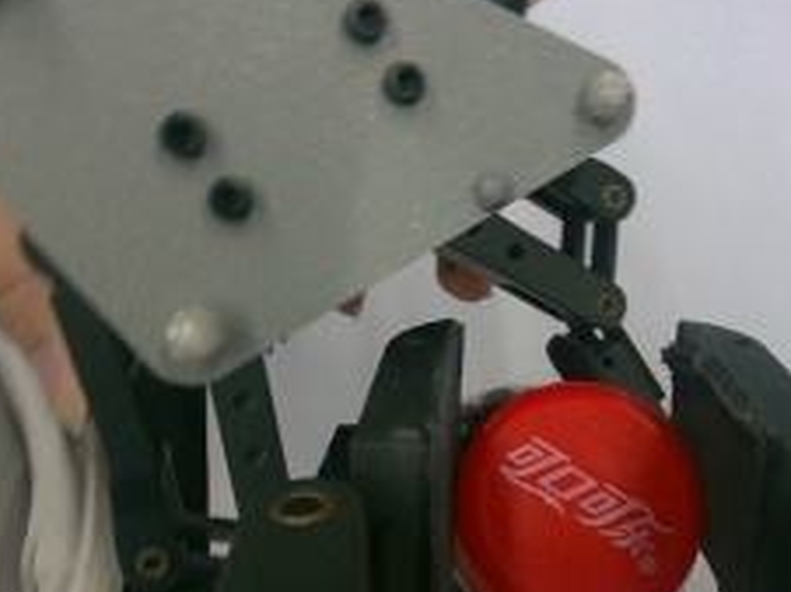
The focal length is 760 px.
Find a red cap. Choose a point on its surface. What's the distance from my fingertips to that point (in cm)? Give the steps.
Where the fingertips would meet: pixel (559, 383), depth ≈ 11.2 cm
Red cap: pixel (575, 506), depth ≈ 10.4 cm
Ahead = object depth - fingertip depth = 10.4 - 11.2 = -0.8 cm
Right of the fingertips ≈ 0.2 cm
Down from the fingertips ≈ 1.6 cm
Distance = √(ahead² + right² + down²) = √((-0.8)² + 0.2² + 1.6²) = 1.8 cm
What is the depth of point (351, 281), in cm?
6.7
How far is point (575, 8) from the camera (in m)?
0.34
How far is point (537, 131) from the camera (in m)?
0.07
